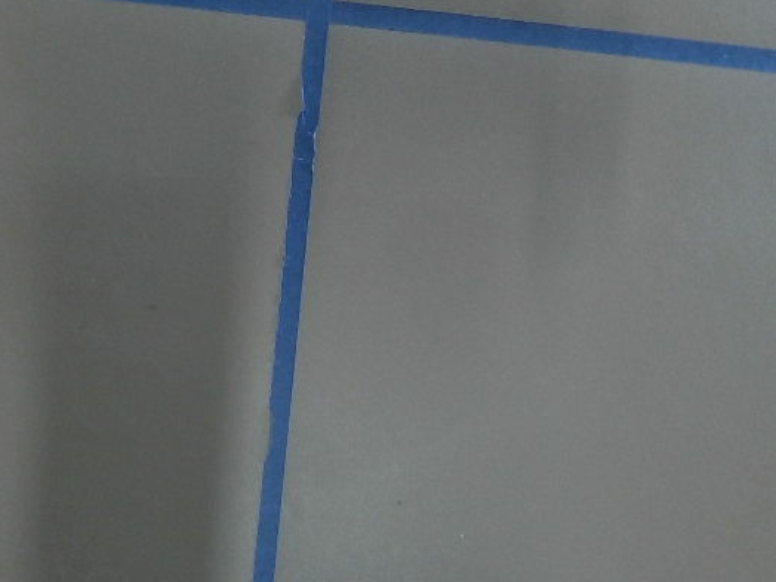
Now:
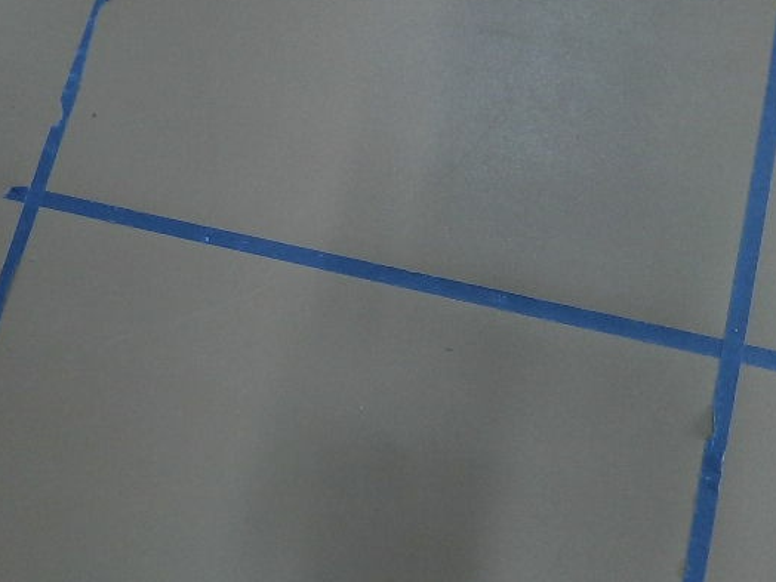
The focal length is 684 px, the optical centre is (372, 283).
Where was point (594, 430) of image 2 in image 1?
[174, 122]
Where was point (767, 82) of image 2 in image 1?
out of view
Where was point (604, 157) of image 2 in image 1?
out of view
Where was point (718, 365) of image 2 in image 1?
[305, 28]
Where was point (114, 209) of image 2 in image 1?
out of view
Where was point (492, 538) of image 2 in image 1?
[77, 258]
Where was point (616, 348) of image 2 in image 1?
[189, 23]
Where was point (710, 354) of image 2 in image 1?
[294, 17]
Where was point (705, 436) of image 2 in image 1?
[295, 112]
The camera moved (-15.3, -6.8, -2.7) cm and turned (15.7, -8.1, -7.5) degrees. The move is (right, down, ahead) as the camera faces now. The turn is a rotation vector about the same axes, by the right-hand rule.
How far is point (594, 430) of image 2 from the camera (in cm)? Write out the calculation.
Same point in image 1: (174, 122)
Lens distortion: small
Without the rotation = (174, 122) rotated by (-15.7, 8.1, 7.5) degrees = (289, 297)
Shift in x = 289 - 594 = -305 px
Pixels from centre = 289 - 372 = -83 px
Depth = (focal length * move right - pixels from centre * move ahead) / shift = (684 * (-15.3) - (-83) * (-2.7)) / (-305) = (-10465.2 - 224.1) / (-305) = -10689.3 / (-305) = 35.0 cm
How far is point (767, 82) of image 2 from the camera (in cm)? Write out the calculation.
Same point in image 1: out of view, so can't triangulate
Estimated depth: about 37.3 cm
